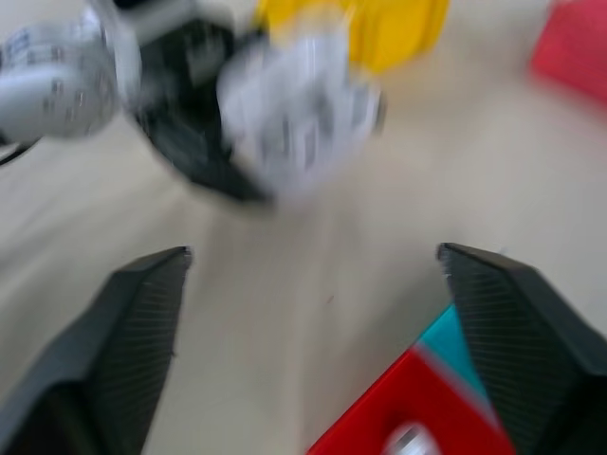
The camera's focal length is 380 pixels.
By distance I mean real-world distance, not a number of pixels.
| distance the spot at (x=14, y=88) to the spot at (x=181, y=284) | 7.1 inches |
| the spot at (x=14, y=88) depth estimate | 7.7 inches |
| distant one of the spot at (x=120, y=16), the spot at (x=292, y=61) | The spot at (x=120, y=16) |
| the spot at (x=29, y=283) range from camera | 10.0 inches |
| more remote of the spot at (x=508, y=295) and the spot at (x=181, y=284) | The spot at (x=181, y=284) |
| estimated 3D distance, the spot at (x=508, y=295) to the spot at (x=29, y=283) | 11.4 inches |
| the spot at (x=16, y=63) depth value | 7.9 inches |
